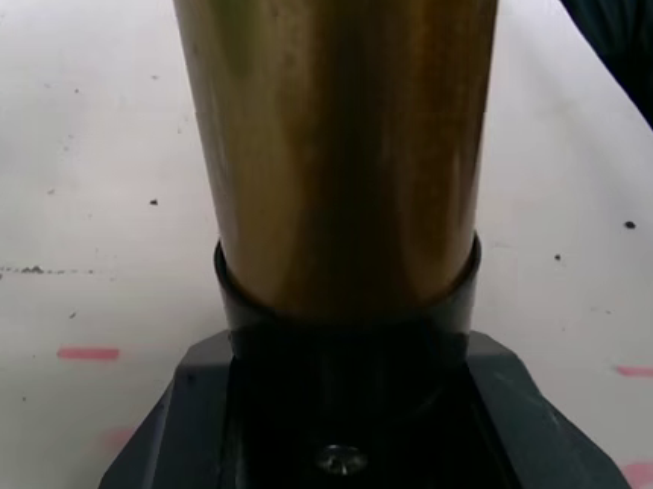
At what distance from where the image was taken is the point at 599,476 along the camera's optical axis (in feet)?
0.203

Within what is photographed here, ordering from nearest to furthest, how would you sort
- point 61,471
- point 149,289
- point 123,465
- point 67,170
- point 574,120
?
point 123,465 < point 61,471 < point 149,289 < point 67,170 < point 574,120

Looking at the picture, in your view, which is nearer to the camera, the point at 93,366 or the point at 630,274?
the point at 93,366

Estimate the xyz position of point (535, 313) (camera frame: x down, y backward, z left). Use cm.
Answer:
(1.4, -11.8, -4.1)

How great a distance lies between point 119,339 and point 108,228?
32 millimetres

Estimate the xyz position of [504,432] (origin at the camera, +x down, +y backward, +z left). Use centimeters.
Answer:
(2.0, -6.4, -1.9)

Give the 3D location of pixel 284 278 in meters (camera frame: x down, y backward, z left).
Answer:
(0.003, -0.060, 0.004)

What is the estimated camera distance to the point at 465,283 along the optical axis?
0.067 m

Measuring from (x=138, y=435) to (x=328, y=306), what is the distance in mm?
28

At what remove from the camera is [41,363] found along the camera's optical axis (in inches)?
3.96

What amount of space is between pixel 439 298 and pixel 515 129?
118 millimetres

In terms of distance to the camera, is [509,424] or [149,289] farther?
[149,289]

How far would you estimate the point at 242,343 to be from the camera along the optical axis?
70mm

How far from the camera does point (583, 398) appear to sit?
10.4 cm

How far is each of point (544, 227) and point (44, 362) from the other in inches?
4.31

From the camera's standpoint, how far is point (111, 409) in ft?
0.310

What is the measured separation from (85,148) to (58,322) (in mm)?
58

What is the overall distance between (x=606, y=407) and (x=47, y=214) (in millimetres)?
119

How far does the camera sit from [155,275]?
4.64 inches

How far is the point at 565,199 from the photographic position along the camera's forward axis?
147 mm

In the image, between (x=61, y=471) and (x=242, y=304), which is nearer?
(x=242, y=304)

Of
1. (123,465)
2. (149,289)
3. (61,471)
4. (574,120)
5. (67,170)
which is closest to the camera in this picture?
(123,465)

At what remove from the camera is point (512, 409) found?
68 millimetres
